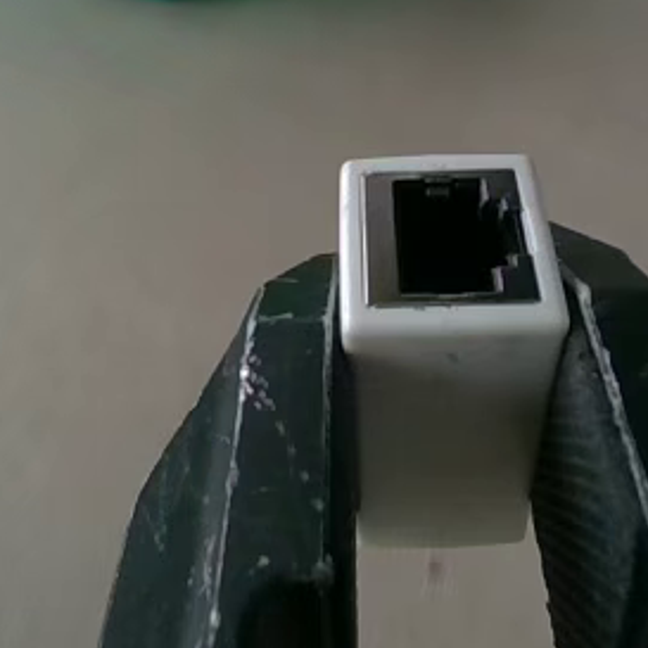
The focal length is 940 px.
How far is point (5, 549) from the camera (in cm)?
11.5
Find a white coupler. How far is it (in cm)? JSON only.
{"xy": [449, 328], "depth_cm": 7.3}
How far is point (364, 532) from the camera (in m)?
0.087
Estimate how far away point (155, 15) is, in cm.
20.8
